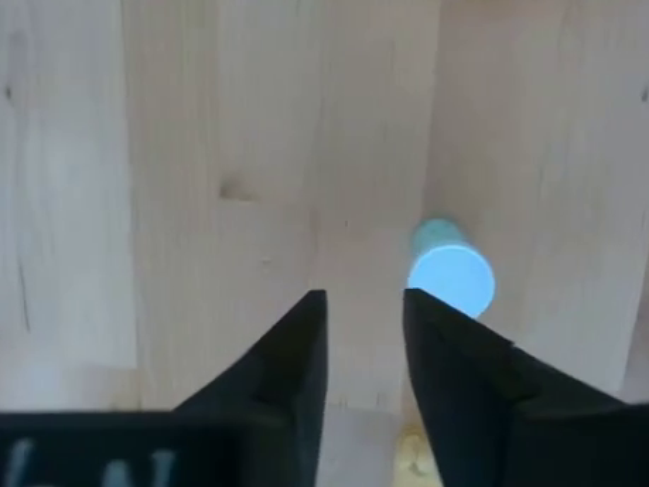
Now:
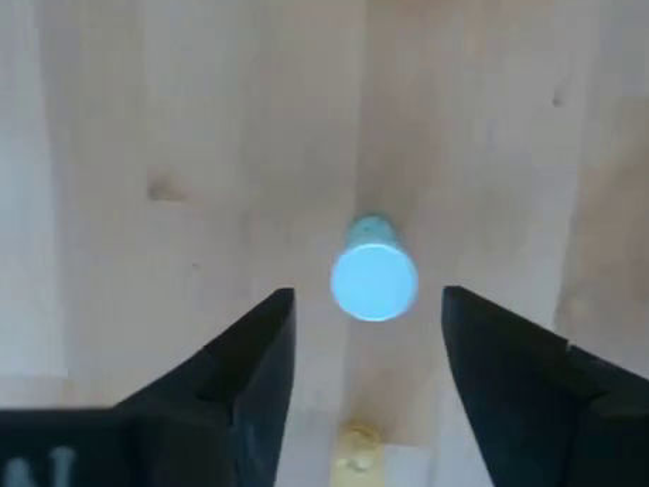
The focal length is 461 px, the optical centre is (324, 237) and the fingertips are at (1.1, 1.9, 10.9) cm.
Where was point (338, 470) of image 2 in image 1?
[401, 474]
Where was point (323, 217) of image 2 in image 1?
[390, 218]
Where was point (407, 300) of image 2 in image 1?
[489, 302]
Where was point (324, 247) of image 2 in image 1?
[391, 247]
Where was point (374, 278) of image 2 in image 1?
[455, 279]
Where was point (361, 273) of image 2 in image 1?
[441, 274]
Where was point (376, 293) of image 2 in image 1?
[457, 294]
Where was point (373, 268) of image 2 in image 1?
[454, 269]
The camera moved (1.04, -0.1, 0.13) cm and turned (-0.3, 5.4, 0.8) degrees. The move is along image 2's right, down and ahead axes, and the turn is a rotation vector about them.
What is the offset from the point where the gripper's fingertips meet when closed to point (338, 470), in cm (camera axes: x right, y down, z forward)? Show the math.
Same point in image 1: (401, 474)
Lens distortion: small
Without the rotation = (401, 474) rotated by (0.3, -5.4, -0.8) degrees = (360, 467)
Disparity in x = 360 - 338 = 22 px
Pixels from centre = 360 - 324 = 36 px
Depth = (focal length * move right - pixels from centre * move ahead) / disparity = (461 * 1.04 - 36 * 0.13) / 22 = (479.44 - 4.68) / 22 = 474.76 / 22 = 21.6 cm
Right of the camera = (x - centre x) * depth / focal length = (338 - 324) * 21.6 / 461 = 0.7 cm
Down from the camera = (y - centre y) * depth / focal length = (470 - 237) * 21.6 / 461 = 10.9 cm
Offset = (right, down, depth) - fingertips = (0.7, 10.9, 21.6) - (1.1, 1.9, 10.9) = (-0.4, 9.0, 10.7) cm
Between the fingers? no
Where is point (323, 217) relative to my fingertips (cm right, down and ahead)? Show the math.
Same point in image 1: (390, 218)
Lens distortion: small
Without the rotation = (390, 218) rotated by (0.3, -5.4, -0.8) degrees = (346, 215)
Disparity in x = 346 - 323 = 23 px
Pixels from centre = 346 - 324 = 22 px
Depth = (focal length * move right - pixels from centre * move ahead) / disparity = (461 * 1.04 - 22 * 0.13) / 23 = (479.44 - 2.86) / 23 = 476.58 / 23 = 20.7 cm
Right of the camera = (x - centre x) * depth / focal length = (323 - 324) * 20.7 / 461 = 0.0 cm
Down from the camera = (y - centre y) * depth / focal length = (217 - 237) * 20.7 / 461 = -0.9 cm
Offset = (right, down, depth) - fingertips = (0.0, -0.9, 20.7) - (1.1, 1.9, 10.9) = (-1.1, -2.8, 9.8) cm
Between the fingers? no
